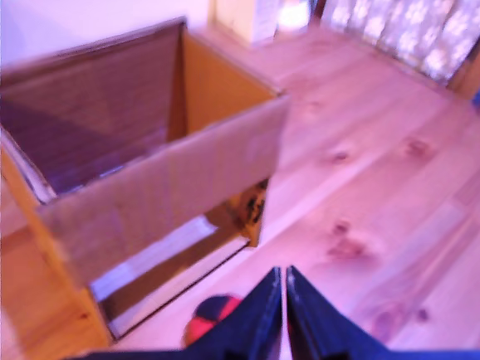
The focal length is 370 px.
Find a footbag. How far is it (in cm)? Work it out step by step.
Location: (209, 318)
Endpoints: (183, 333), (231, 295)
Apparent size = sqrt((231 - 183)^2 + (333 - 295)^2) = 61 px
Actual size ≈ 4.6 cm
Depth = focal length * actual size / apparent size = 370 * 4.6 / 61 = 27.9 cm
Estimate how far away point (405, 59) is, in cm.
62.7
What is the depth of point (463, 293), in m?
0.357
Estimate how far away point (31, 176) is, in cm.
17.3
